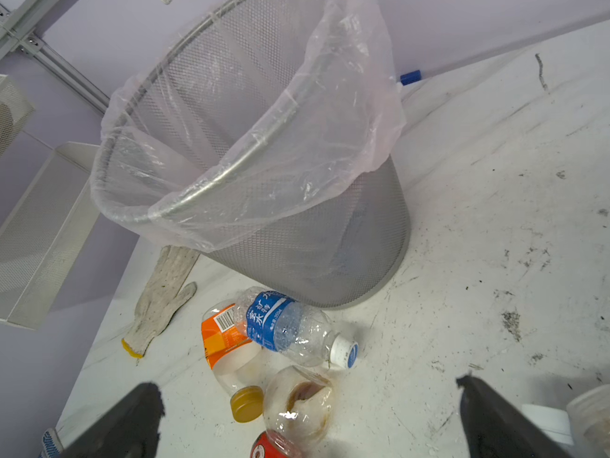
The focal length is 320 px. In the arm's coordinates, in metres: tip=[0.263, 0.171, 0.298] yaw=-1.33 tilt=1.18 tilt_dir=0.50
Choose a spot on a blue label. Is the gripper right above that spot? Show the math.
Blue label: pixel (269, 305)
Spot straight below the gripper: (464, 443)
Gap right in the picture ≈ -0.177 m
Gap up in the picture ≈ 0.135 m
Picture right, in the arm's axes = (cos(yaw), sin(yaw)) = (cos(-1.33), sin(-1.33)) = (0.238, -0.971)
Picture up, in the arm's axes = (-sin(yaw), cos(yaw)) = (0.971, 0.238)
Move = gap right × picture right + gap up × picture up = -0.177 × (0.238, -0.971) + 0.135 × (0.971, 0.238) = (0.089, 0.204) m
New position = tip + move = (0.263, 0.171) + (0.089, 0.204) = (0.352, 0.375) m
Length of the move = √(0.089² + 0.204²) = 0.223 m
Lined up (within 0.02 m)? 0.223 ≥ 0.02, so no
